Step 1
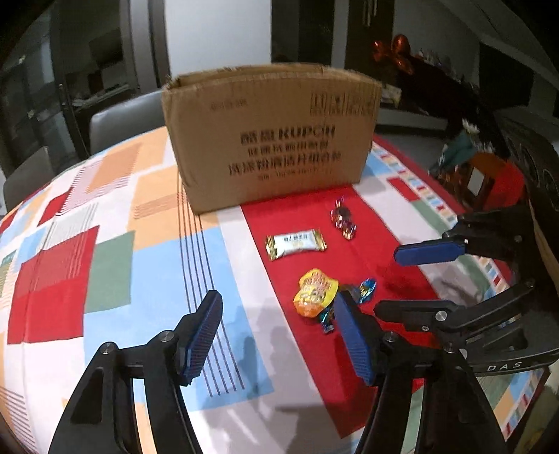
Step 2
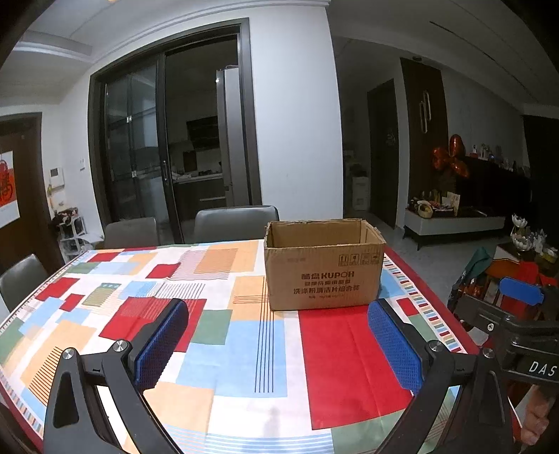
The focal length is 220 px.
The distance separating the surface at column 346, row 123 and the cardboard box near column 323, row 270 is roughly 403.4 cm.
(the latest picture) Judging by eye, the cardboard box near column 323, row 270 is 39.3 cm from the camera.
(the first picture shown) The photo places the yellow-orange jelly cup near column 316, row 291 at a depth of 16.8 cm.
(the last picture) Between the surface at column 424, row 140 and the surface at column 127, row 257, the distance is 292.7 cm.
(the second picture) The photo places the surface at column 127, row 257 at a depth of 73.4 cm.
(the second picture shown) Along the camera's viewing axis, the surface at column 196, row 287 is 53.2 cm out.
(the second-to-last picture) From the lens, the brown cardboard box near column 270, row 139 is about 20.6 cm away.
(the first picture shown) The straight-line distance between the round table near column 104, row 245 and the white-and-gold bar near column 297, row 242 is 24.8 cm.
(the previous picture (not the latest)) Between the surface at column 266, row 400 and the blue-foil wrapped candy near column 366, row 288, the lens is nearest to the surface at column 266, row 400.
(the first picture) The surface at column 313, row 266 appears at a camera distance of 20.6 cm.
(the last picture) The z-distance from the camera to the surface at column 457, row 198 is 194.6 cm.
